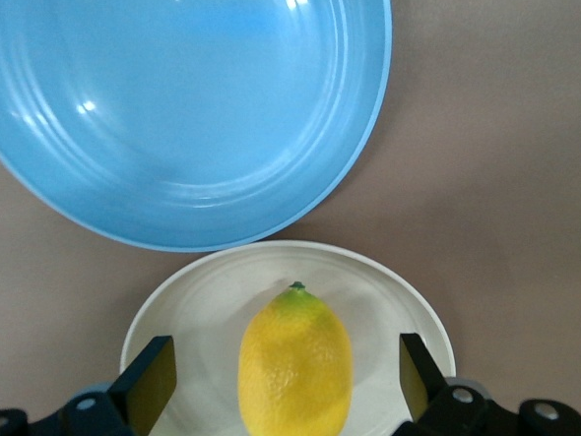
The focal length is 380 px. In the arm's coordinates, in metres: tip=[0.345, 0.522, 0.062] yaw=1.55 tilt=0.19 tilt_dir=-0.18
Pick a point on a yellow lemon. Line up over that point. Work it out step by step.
Yellow lemon: at (296, 367)
Spot straight below the gripper: (292, 307)
Gap right in the image ≈ 0.002 m
Gap up in the image ≈ -0.018 m
Image right, in the arm's axes = (cos(yaw), sin(yaw)) = (cos(1.55), sin(1.55)) = (0.021, 1.000)
Image up, in the arm's axes = (-sin(yaw), cos(yaw)) = (-1.000, 0.021)
Move = gap right · image right + gap up · image up = 0.002 · (0.021, 1.000) + (-0.018) · (-1.000, 0.021) = (0.018, 0.002) m
Goal = tip + move = (0.345, 0.522) + (0.018, 0.002) = (0.363, 0.524) m
Length of the move = √(0.018² + 0.002²) = 0.018 m
Already lined up (within 0.02 m)? 0.018 < 0.02, so yes
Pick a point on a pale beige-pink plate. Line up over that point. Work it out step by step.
Pale beige-pink plate: at (192, 298)
Spot straight below the gripper: (292, 307)
Gap right in the image ≈ -0.060 m
Gap up in the image ≈ -0.011 m (as if seen from straight overhead; perspective puts the point's pixel above the landing spot)
Image right, in the arm's axes = (cos(yaw), sin(yaw)) = (cos(1.55), sin(1.55)) = (0.021, 1.000)
Image up, in the arm's axes = (-sin(yaw), cos(yaw)) = (-1.000, 0.021)
Move = gap right · image right + gap up · image up = -0.060 · (0.021, 1.000) + (-0.011) · (-1.000, 0.021) = (0.010, -0.060) m
Goal = tip + move = (0.345, 0.522) + (0.010, -0.060) = (0.355, 0.462) m
Length of the move = √(0.010² + (-0.060)²) = 0.061 m
Already lined up (within 0.02 m)? 0.061 ≥ 0.02, so no
